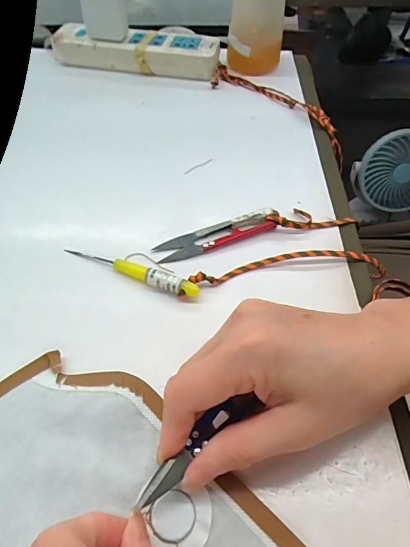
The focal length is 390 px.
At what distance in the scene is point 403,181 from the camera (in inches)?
34.05

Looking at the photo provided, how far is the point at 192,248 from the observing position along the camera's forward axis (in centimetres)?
29.5

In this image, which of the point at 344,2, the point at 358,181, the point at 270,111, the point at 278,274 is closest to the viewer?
the point at 278,274

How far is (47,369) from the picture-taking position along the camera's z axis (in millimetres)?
231

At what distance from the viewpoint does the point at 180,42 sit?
453 mm

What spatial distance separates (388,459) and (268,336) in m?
0.10

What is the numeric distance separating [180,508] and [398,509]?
4.22 inches

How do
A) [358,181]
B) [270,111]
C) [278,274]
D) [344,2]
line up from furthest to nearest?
1. [358,181]
2. [344,2]
3. [270,111]
4. [278,274]

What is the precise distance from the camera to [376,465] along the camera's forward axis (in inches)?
7.94

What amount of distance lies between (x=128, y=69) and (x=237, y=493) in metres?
0.46

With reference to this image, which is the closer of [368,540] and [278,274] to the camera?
[368,540]

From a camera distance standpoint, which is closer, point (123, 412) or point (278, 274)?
point (123, 412)

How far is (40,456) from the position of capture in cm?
20.1

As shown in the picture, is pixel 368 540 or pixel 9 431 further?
pixel 9 431

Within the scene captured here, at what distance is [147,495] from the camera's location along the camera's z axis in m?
0.18

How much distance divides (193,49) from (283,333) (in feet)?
1.31

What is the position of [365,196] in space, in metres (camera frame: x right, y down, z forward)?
(0.374, -0.179, 0.902)

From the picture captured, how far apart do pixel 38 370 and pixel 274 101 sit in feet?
1.19

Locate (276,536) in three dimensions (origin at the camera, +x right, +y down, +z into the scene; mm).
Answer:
(34, 123, 182)

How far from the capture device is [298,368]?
0.543ft

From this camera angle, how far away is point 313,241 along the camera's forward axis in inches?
12.01

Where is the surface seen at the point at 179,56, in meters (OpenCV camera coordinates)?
(-0.029, -0.247, 0.440)

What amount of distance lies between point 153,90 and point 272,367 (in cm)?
38.7
